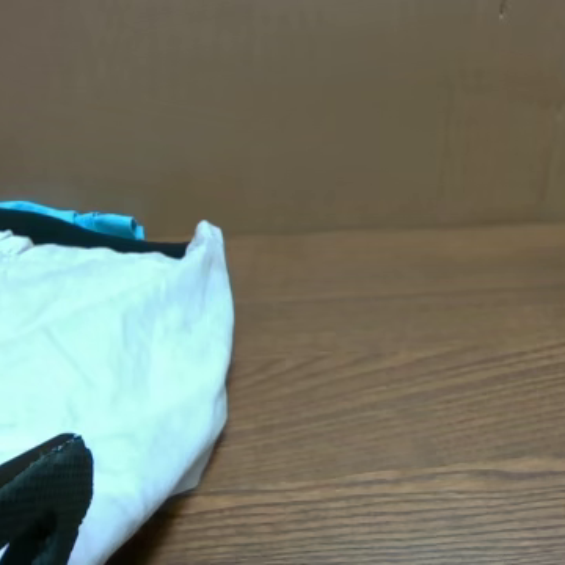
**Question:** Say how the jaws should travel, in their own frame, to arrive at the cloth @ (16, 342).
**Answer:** left 8.0 inches; down 4.0 inches; forward 7.8 inches

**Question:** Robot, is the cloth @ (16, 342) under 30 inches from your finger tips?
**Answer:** yes

